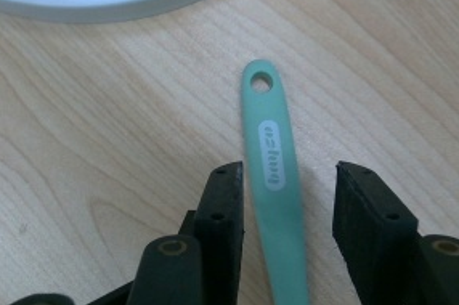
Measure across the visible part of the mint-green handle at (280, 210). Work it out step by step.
Actual span ≈ 1.7 cm
Edge pixels: (255, 214), (301, 207)
Span in pixels = √((301 − 255)² + (214 − 207)²) = 47 px
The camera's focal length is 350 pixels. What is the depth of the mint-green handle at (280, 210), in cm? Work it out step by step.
Depth = focal length × actual span / span in pixels = 350 × 1.7 / 47 = 12.7 cm
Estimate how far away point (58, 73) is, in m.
0.126
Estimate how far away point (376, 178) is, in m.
0.088
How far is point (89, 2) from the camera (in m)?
0.116
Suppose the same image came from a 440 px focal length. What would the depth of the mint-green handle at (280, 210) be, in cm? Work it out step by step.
Depth = focal length × actual span / span in pixels = 440 × 1.7 / 47 = 15.9 cm
